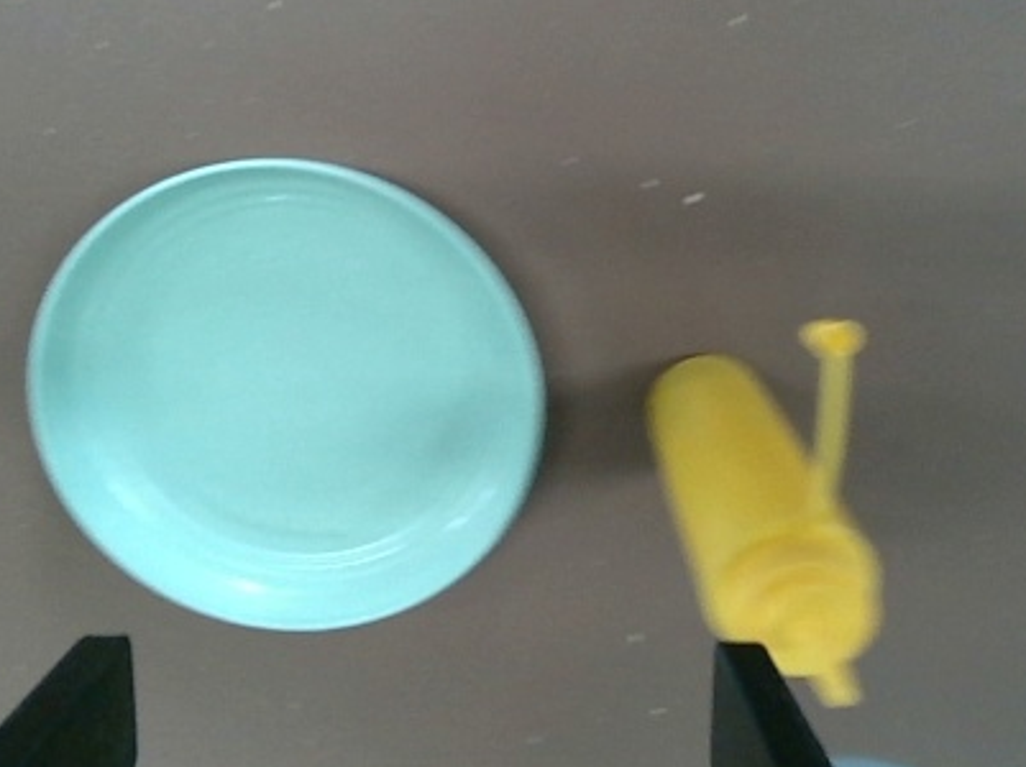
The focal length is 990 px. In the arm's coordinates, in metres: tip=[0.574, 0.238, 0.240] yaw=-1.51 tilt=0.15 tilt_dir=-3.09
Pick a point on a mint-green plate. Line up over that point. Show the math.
Mint-green plate: pixel (282, 382)
Spot straight below the gripper: (465, 302)
Offset right in the image ≈ -0.075 m
Offset up in the image ≈ -0.035 m
Image right, in the arm's axes = (cos(yaw), sin(yaw)) = (cos(-1.51), sin(-1.51)) = (0.061, -0.998)
Image up, in the arm's axes = (-sin(yaw), cos(yaw)) = (0.998, 0.061)
Move = offset right × image right + offset up × image up = -0.075 × (0.061, -0.998) + (-0.035) × (0.998, 0.061) = (-0.040, 0.073) m
Goal = tip + move = (0.574, 0.238) + (-0.040, 0.073) = (0.534, 0.311) m
Length of the move = √((-0.040)² + 0.073²) = 0.083 m
Lined up before moving (within 0.02 m)? 0.083 ≥ 0.02, so no
